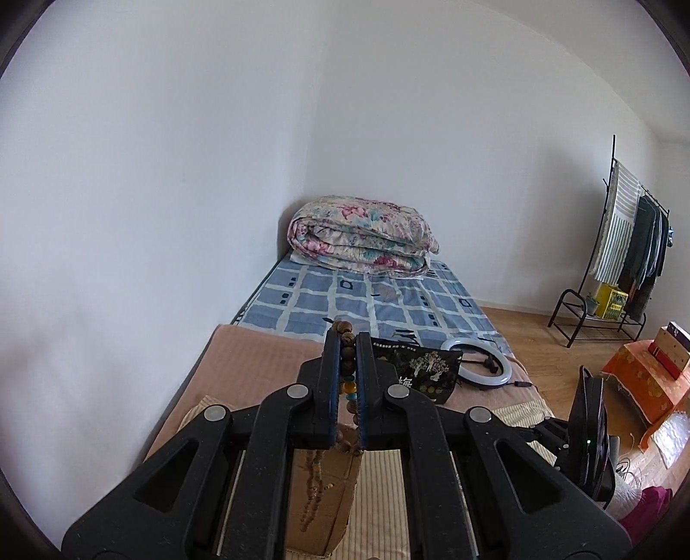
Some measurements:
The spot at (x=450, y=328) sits 954mm from the camera.
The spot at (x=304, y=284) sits 1105mm from the camera.
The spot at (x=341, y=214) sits 1206mm from the camera.
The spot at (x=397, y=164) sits 1565mm from the camera.
